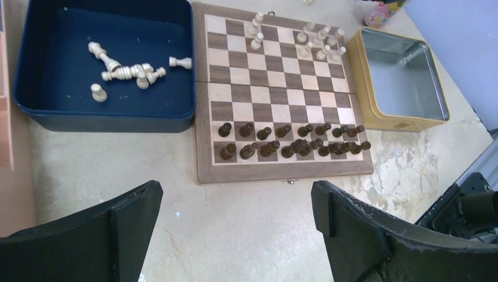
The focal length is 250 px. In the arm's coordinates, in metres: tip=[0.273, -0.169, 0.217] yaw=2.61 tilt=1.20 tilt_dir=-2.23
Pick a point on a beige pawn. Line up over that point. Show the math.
Beige pawn: pixel (152, 76)
Going straight down, the gripper lands at: (196, 212)
Gap right in the picture: about -0.076 m
Gap up in the picture: about 0.178 m
Picture right, in the arm's axes = (cos(yaw), sin(yaw)) = (cos(2.61), sin(2.61)) = (-0.862, 0.507)
Picture up, in the arm's axes = (-sin(yaw), cos(yaw)) = (-0.507, -0.862)
Move = gap right * picture right + gap up * picture up = -0.076 * (-0.862, 0.507) + 0.178 * (-0.507, -0.862) = (-0.025, -0.192) m
New position = tip + move = (0.273, -0.169) + (-0.025, -0.192) = (0.248, -0.361) m
Distance to move = sqrt((-0.025)^2 + (-0.192)^2) = 0.194 m
Lined up before moving (within 0.02 m)? 0.194 >= 0.02, so no
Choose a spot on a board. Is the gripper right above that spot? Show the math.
Board: pixel (266, 87)
Going straight down, the gripper lands at: (196, 212)
Gap right in the picture: about 0.090 m
Gap up in the picture: about 0.188 m
Picture right, in the arm's axes = (cos(yaw), sin(yaw)) = (cos(2.61), sin(2.61)) = (-0.862, 0.507)
Picture up, in the arm's axes = (-sin(yaw), cos(yaw)) = (-0.507, -0.862)
Move = gap right * picture right + gap up * picture up = 0.090 * (-0.862, 0.507) + 0.188 * (-0.507, -0.862) = (-0.173, -0.116) m
New position = tip + move = (0.273, -0.169) + (-0.173, -0.116) = (0.100, -0.285) m
Distance to move = sqrt((-0.173)^2 + (-0.116)^2) = 0.208 m
Lined up (within 0.02 m)? 0.208 >= 0.02, so no
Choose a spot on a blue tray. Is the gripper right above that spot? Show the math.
Blue tray: pixel (140, 29)
Going straight down, the gripper lands at: (196, 212)
Gap right in the picture: about -0.105 m
Gap up in the picture: about 0.262 m
Picture right, in the arm's axes = (cos(yaw), sin(yaw)) = (cos(2.61), sin(2.61)) = (-0.862, 0.507)
Picture up, in the arm's axes = (-sin(yaw), cos(yaw)) = (-0.507, -0.862)
Move = gap right * picture right + gap up * picture up = -0.105 * (-0.862, 0.507) + 0.262 * (-0.507, -0.862) = (-0.042, -0.279) m
New position = tip + move = (0.273, -0.169) + (-0.042, -0.279) = (0.231, -0.448) m
Distance to move = sqrt((-0.042)^2 + (-0.279)^2) = 0.282 m
Lined up (within 0.02 m)? 0.282 >= 0.02, so no
